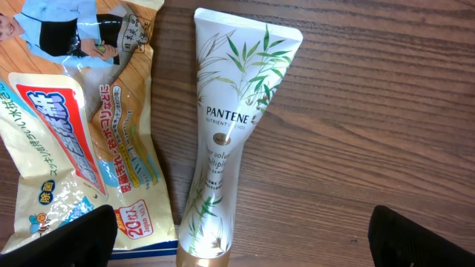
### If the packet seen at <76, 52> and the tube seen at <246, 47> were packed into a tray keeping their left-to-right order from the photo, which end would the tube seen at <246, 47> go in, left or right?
right

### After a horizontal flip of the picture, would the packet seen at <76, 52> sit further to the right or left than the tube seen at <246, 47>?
right

